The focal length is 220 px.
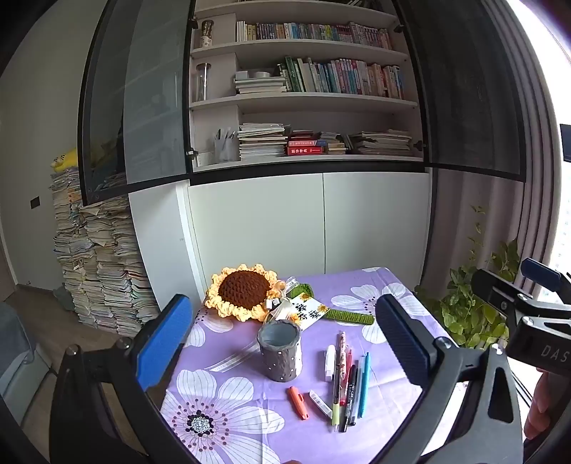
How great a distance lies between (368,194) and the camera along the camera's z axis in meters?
0.837

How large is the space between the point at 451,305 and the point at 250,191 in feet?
2.736

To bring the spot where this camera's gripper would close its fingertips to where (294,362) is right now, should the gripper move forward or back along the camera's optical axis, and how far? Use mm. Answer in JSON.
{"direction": "forward", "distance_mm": 185}

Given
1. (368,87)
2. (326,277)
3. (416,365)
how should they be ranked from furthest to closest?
(368,87)
(326,277)
(416,365)

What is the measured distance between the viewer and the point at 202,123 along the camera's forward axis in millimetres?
781

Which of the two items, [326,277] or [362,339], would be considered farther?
[326,277]

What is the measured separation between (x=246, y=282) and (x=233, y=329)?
0.123m

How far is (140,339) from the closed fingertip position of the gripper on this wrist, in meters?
0.088

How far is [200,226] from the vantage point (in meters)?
0.825

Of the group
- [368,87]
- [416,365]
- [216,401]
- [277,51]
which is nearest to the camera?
[416,365]

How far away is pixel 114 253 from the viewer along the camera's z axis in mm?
850

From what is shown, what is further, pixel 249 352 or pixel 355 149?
pixel 355 149

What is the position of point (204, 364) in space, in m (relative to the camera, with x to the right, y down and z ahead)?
(-0.165, 0.263, 0.358)

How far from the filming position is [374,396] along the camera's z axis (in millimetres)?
268

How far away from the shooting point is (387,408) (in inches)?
9.38

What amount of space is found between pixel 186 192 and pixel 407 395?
0.901 metres

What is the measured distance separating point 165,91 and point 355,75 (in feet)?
2.764

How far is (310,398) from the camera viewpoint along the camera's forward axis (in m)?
0.284

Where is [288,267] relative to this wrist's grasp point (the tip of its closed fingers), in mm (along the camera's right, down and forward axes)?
(7, 108, 775)

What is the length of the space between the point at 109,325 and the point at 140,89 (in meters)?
1.376

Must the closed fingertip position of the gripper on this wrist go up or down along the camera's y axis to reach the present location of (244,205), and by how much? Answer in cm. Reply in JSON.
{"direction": "up", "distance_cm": 13.9}

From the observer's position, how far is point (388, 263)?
945 millimetres

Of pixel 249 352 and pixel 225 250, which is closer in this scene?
pixel 249 352

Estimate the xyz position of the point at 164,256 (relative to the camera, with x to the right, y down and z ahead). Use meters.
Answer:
(-0.493, 0.095, 0.783)

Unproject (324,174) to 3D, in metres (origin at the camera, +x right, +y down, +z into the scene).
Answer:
(0.141, -0.222, 0.801)

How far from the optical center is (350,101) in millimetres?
802

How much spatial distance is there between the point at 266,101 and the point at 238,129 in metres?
0.169
